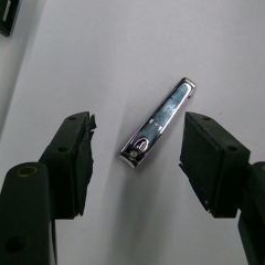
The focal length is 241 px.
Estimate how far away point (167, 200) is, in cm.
13.4
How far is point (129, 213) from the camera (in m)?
0.13
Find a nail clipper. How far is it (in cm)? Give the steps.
Position in the image: (159, 121)
Opposite edges: (126, 161), (188, 79)
Span in pixels = √((188 − 126)² + (161 − 79)²) = 103 px
Actual span ≈ 5.7 cm
Distance = focal length × actual span ÷ span in pixels = 241 × 5.7 ÷ 103 = 13.3 cm
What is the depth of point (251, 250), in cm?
6.5
